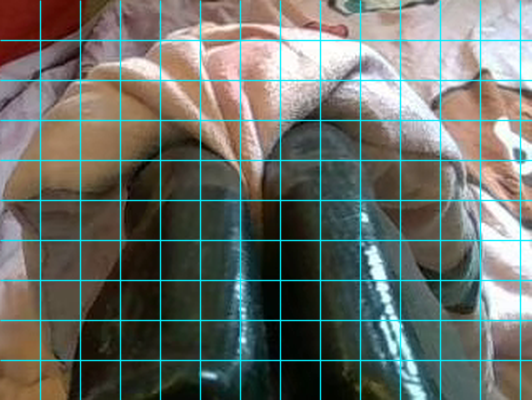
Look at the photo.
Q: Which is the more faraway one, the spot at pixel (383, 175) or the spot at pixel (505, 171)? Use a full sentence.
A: From the camera's viewpoint, the farther of the spot at pixel (383, 175) and the spot at pixel (505, 171) is the spot at pixel (505, 171).
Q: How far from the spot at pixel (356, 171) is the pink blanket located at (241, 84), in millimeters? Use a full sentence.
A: The 3D distance between the pink blanket located at (241, 84) and the spot at pixel (356, 171) comes to 24 mm.
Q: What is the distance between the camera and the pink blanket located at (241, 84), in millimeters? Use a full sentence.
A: The camera depth at the pink blanket located at (241, 84) is 94 mm.
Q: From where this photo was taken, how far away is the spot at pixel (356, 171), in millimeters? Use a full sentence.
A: The picture puts the spot at pixel (356, 171) at a depth of 80 mm.
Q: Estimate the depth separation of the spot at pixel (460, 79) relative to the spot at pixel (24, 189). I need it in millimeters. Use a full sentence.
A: Subtracting the depth of the spot at pixel (24, 189) from that of the spot at pixel (460, 79) gives 551 mm.
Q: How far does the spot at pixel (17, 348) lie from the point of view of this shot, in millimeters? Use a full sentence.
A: In camera coordinates, the spot at pixel (17, 348) has a depth of 358 mm.
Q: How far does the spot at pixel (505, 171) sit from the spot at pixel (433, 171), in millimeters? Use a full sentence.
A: Between the spot at pixel (433, 171) and the spot at pixel (505, 171), the distance is 463 mm.
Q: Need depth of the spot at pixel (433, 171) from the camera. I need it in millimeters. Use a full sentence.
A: The range from the camera to the spot at pixel (433, 171) is 115 mm.
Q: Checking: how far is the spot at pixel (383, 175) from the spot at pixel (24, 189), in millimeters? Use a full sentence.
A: Measured point to point, the spot at pixel (383, 175) and the spot at pixel (24, 189) are 59 mm apart.
